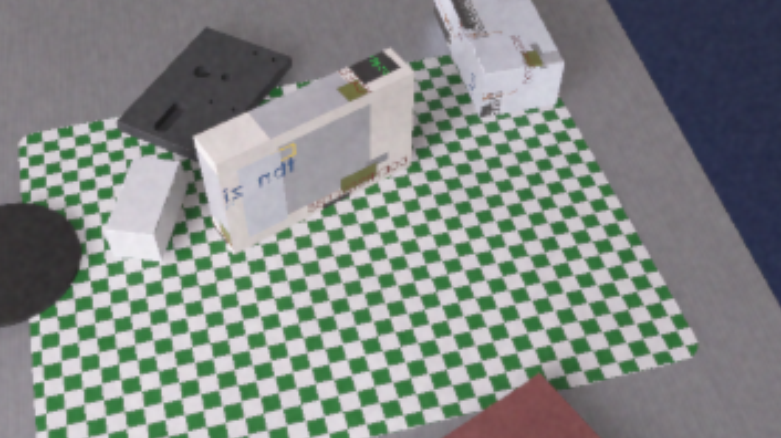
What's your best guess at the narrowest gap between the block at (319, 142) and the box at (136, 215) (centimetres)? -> 2.6
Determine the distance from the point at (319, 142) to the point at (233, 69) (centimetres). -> 15.1
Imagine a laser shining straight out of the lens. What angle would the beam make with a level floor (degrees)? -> 51
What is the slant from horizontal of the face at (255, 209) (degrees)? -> 90
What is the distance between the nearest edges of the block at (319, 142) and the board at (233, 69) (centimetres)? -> 4.8
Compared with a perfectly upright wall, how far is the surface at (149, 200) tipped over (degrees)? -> 90
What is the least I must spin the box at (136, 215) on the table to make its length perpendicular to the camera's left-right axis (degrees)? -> 7
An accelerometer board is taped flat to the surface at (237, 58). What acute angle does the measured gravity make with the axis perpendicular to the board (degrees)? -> 0
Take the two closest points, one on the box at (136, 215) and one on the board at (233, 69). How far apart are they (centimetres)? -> 2.2
